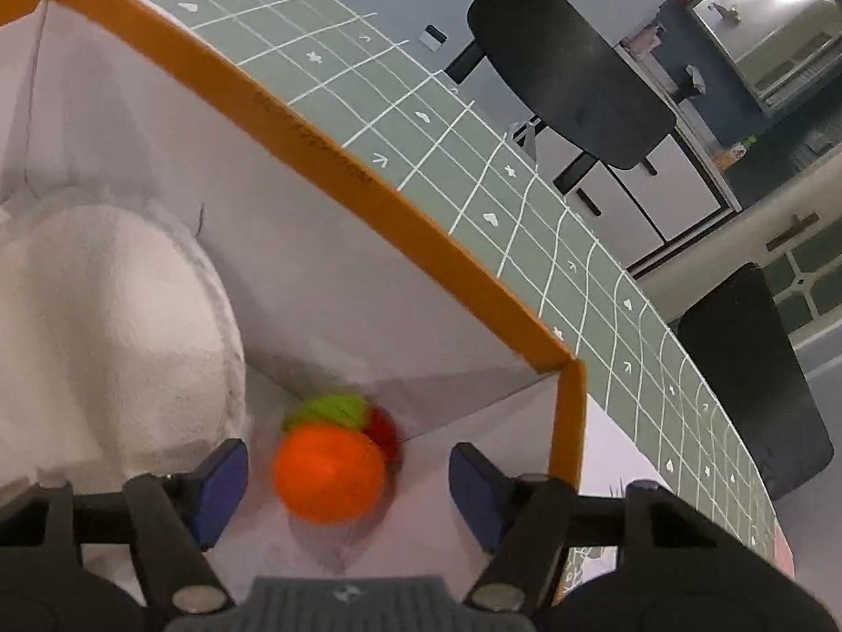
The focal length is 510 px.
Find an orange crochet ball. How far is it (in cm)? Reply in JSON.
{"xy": [330, 469], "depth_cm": 16.2}
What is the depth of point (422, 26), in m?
1.561
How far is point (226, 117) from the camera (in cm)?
12.9
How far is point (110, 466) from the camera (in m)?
0.148
